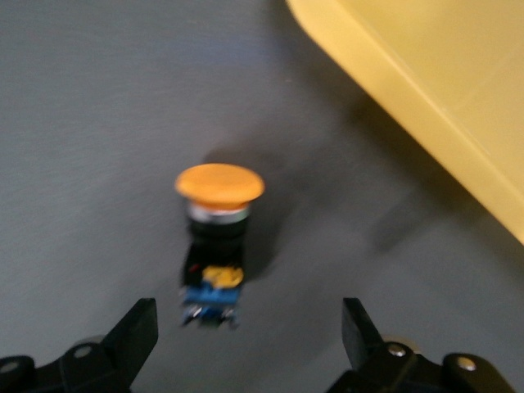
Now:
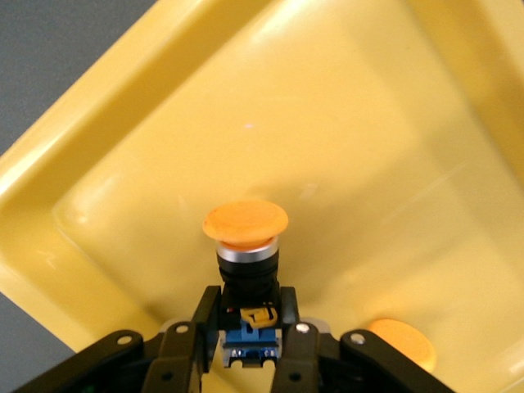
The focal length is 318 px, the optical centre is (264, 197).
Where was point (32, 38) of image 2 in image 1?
out of view
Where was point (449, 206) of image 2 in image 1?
out of view
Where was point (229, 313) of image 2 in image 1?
moved
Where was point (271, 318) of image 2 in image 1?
moved
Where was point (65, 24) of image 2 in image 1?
out of view
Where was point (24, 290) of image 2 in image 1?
[351, 30]
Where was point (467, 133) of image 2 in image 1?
out of view
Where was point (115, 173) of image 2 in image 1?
out of view
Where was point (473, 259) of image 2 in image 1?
out of view
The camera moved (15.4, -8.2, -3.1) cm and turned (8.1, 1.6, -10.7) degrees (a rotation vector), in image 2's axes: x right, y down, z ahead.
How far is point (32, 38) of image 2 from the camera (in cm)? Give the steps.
In image 1: out of view, so can't triangulate
Depth ≈ 15.8 cm
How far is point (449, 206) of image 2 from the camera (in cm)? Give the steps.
In image 1: out of view, so can't triangulate
Depth ≈ 18.3 cm
